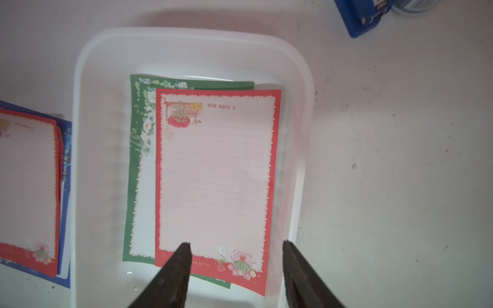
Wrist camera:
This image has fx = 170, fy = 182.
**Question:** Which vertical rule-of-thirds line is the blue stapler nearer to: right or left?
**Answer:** right

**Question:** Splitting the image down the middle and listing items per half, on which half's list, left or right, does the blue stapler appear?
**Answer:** right

